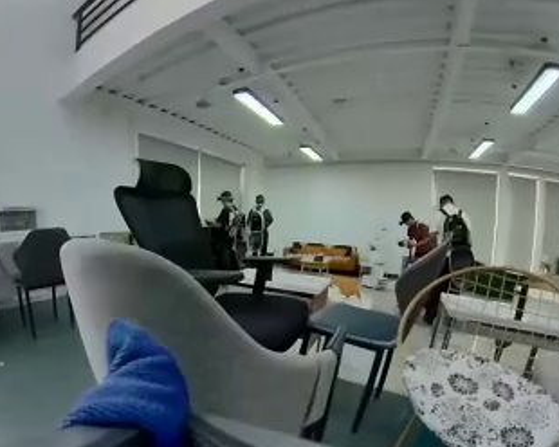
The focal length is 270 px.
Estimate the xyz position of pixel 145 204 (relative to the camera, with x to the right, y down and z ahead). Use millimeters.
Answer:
(-536, -96, 1039)

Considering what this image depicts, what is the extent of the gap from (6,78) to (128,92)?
155.3cm

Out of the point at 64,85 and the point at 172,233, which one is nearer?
the point at 172,233

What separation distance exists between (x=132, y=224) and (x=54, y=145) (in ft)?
8.42

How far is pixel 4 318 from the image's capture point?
1417mm

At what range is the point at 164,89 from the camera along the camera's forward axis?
3.29m

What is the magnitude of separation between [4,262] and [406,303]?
95.36 inches

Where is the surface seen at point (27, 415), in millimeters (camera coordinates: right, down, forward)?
(-985, 784, 609)

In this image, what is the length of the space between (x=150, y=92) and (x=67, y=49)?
1.19 metres

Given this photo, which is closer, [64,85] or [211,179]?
[64,85]

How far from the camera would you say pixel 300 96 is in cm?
385.1

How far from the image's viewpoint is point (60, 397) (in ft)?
2.61

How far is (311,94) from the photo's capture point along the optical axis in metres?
3.82

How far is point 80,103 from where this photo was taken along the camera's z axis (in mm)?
2680

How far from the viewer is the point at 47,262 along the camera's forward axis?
1325mm

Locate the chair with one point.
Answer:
(204, 332)

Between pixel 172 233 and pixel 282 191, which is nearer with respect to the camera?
pixel 172 233

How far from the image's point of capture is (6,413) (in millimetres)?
559
